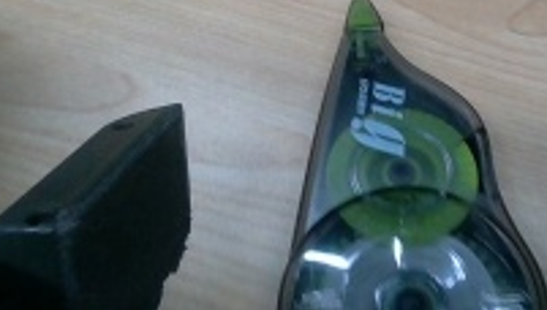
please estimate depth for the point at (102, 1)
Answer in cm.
17.1 centimeters
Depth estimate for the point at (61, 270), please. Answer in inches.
2.7 inches
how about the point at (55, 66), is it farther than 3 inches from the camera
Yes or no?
Yes
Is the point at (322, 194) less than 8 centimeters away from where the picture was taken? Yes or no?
No
